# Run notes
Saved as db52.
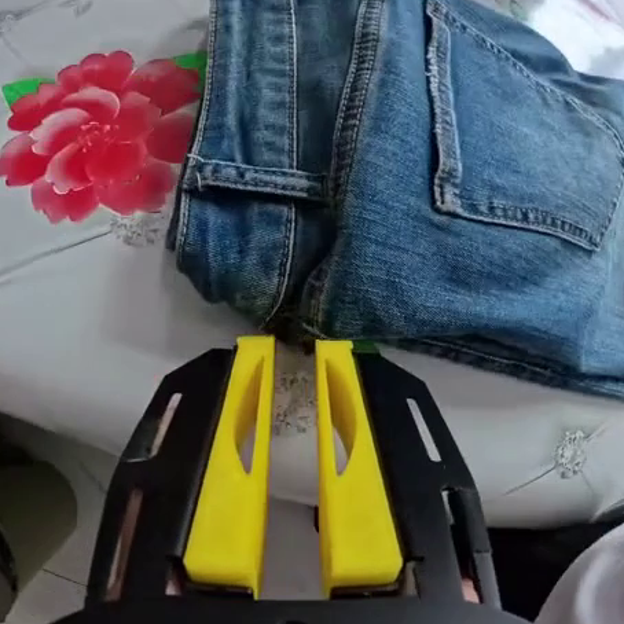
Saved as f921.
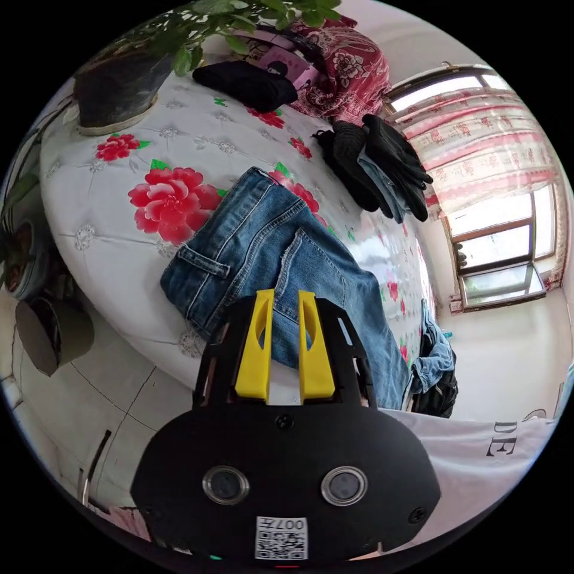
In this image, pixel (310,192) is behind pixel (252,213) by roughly 15.7 cm.
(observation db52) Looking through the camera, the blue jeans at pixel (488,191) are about 17.2 cm away.
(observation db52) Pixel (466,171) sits 16.9 cm from the camera.
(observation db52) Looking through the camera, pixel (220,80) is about 17.9 cm away.
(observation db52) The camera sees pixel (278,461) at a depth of 17.6 cm.
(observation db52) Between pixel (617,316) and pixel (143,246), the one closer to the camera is pixel (143,246).
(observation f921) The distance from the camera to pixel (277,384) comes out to 22.4 cm.
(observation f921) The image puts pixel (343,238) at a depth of 41.4 cm.
